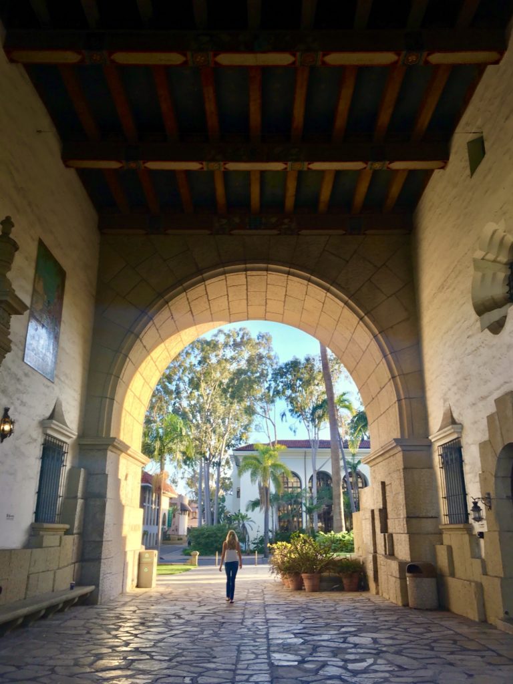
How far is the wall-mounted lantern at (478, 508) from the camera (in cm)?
698.8
